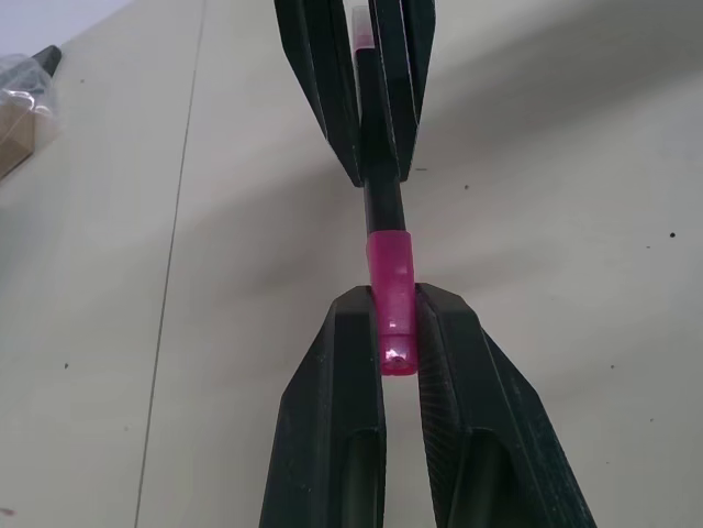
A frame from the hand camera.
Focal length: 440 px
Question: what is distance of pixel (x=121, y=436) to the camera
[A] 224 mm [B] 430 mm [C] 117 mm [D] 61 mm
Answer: A

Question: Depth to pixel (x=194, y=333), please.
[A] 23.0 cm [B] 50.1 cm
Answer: A

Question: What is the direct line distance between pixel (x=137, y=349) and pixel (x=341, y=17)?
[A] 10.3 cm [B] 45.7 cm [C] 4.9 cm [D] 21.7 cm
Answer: D

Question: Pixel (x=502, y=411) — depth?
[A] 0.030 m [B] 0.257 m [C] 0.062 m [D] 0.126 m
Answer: C

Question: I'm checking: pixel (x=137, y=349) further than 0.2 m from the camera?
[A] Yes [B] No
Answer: A

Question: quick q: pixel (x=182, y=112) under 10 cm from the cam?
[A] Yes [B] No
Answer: B

